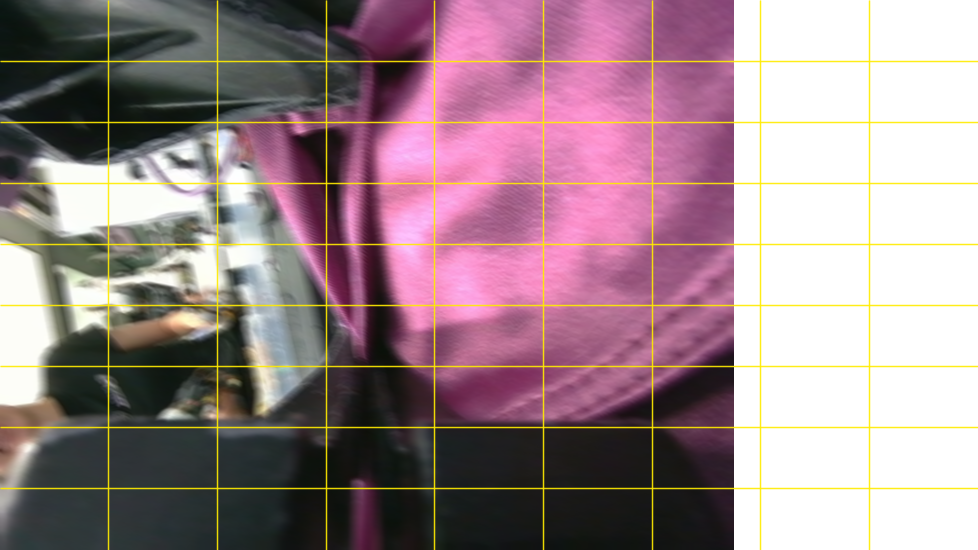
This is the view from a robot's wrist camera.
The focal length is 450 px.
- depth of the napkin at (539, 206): 7.5 cm
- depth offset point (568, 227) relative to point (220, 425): 3.7 cm
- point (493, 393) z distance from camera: 9.4 cm
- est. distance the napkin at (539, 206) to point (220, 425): 6.1 cm
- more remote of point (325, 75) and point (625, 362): point (325, 75)
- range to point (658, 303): 6.1 cm
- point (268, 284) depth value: 45.0 cm
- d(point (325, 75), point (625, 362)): 7.3 cm
